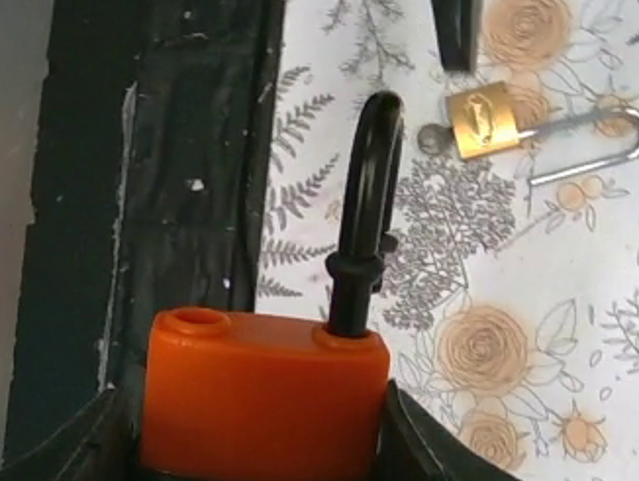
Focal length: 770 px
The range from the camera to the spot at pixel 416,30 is 373 mm.
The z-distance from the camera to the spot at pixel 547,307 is 342 mm.
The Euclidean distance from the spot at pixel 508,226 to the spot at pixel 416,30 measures 102 mm.
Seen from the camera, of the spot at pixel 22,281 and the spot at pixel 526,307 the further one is the spot at pixel 22,281.
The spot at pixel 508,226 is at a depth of 351 mm.
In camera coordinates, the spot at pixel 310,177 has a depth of 374 mm.
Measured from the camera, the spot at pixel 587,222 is 344 mm away.
